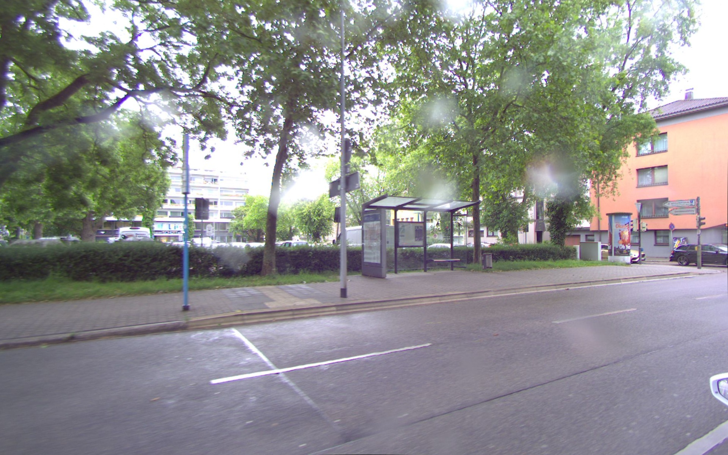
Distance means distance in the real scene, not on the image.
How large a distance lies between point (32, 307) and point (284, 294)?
198 inches

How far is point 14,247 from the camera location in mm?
10554

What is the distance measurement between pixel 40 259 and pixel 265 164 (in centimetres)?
675

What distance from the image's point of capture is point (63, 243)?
11.0 metres

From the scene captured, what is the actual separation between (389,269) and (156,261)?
8179 mm

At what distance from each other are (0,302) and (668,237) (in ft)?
137

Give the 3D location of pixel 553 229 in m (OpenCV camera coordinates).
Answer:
(11.80, -0.07, 23.66)

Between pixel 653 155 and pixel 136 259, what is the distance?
3997 centimetres

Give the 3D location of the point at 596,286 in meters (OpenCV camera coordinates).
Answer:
(7.39, 1.72, 11.99)

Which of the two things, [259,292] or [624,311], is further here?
[259,292]

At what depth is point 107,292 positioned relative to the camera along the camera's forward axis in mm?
9054

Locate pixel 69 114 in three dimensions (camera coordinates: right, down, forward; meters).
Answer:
(-10.58, -3.96, 13.31)

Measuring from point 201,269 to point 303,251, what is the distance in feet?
12.3

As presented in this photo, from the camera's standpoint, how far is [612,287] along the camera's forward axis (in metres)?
11.8

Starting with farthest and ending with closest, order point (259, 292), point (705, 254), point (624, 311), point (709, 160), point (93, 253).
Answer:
point (709, 160) > point (705, 254) > point (93, 253) > point (259, 292) > point (624, 311)

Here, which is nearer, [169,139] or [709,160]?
[169,139]

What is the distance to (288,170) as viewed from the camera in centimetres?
1738

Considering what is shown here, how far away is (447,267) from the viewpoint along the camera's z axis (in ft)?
52.7

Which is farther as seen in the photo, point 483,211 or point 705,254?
point 483,211

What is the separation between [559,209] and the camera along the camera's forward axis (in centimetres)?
2332

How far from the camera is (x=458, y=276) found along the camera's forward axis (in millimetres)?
13002

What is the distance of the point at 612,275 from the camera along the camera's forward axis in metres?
14.2

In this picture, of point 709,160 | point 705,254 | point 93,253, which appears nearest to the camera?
point 93,253
